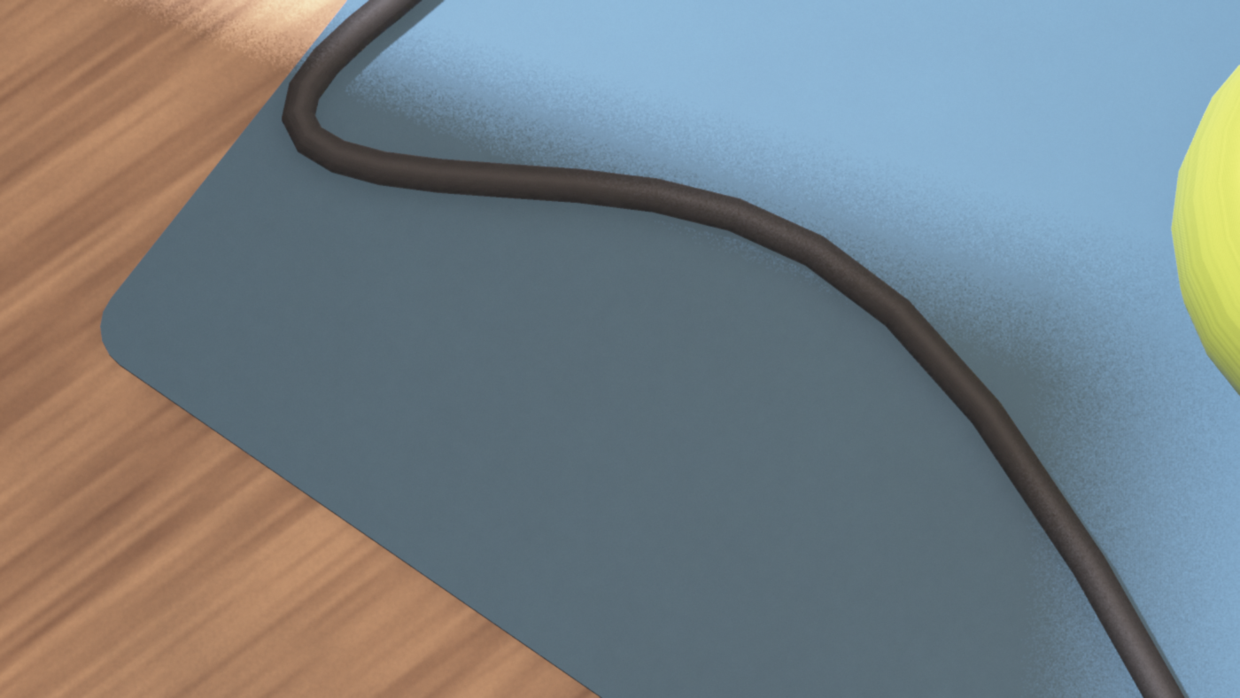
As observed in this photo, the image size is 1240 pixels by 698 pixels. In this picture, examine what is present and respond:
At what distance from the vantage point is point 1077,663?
535mm

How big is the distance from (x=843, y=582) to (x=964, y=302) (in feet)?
0.183

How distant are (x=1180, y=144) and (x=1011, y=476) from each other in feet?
0.235

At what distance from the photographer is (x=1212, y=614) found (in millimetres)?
538

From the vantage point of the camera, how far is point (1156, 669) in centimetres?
52.9

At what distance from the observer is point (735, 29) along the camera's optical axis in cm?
57.1

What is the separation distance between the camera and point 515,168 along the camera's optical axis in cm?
55.6

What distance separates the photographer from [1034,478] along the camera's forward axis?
21.23 inches

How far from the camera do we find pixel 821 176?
56.3cm

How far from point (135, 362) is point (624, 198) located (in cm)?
9.1

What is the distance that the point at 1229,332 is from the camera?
1.667 feet

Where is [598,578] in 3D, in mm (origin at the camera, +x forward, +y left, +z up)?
(539, 4, -40)

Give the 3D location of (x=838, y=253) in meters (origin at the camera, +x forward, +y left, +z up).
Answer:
(0.552, -0.038, 0.017)

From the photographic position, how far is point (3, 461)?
0.546 m

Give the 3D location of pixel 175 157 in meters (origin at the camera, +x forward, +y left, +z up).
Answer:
(0.564, 0.080, 0.034)

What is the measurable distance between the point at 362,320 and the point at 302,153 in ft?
0.106

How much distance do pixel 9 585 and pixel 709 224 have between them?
0.137 m

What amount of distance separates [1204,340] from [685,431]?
91 millimetres
